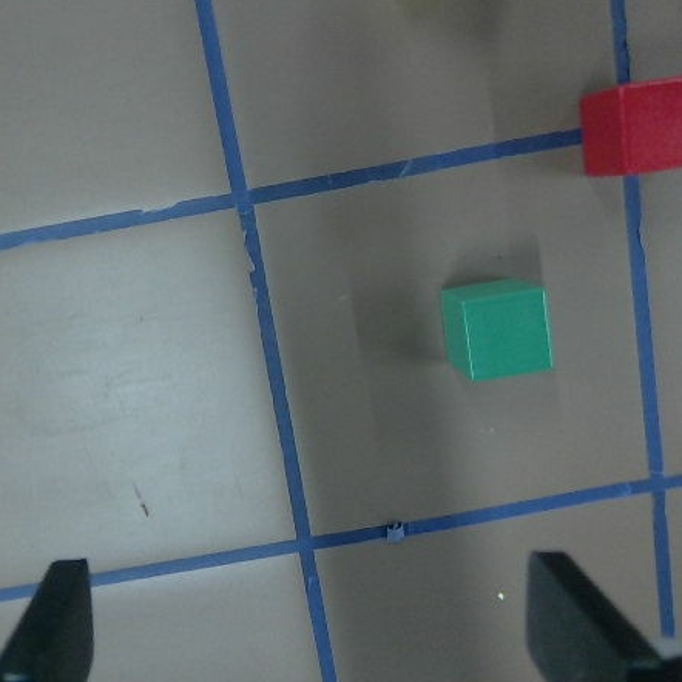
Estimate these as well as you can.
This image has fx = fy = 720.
The green cube at (496, 323) lies roughly twelve inches from the fingertips.
The red block at (642, 127) lies roughly fourteen inches from the fingertips.
